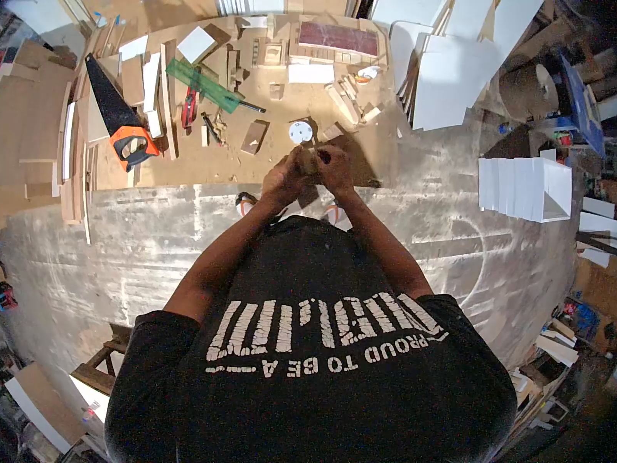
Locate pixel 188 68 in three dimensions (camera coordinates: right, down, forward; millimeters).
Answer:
(-324, -447, 474)

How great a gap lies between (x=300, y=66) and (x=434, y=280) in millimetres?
1707

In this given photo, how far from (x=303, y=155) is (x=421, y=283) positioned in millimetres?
377

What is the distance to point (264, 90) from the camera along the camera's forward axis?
1.730 feet

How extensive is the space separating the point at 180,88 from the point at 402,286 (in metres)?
0.700

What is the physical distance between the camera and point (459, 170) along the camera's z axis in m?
1.525

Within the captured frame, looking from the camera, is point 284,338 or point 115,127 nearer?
point 284,338

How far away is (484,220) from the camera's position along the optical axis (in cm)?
154.9

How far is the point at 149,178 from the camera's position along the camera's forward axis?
1.764 feet

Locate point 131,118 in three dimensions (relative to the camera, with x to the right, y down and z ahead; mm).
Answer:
(-490, -314, 468)

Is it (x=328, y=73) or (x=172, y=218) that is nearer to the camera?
(x=328, y=73)

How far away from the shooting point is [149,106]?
1.490 ft

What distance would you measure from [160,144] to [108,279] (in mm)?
1840

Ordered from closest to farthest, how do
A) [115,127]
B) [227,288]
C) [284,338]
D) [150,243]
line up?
[284,338] → [227,288] → [115,127] → [150,243]

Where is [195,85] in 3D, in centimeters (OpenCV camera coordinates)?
(-29.8, -39.0, 49.4)

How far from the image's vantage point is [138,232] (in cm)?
136.0

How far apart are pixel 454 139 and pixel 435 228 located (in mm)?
682

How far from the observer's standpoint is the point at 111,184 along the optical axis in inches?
21.64

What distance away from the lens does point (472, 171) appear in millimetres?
1569

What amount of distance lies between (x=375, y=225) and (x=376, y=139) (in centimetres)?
28.3

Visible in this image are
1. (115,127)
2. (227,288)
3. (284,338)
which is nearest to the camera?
(284,338)

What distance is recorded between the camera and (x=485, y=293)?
181.9 centimetres
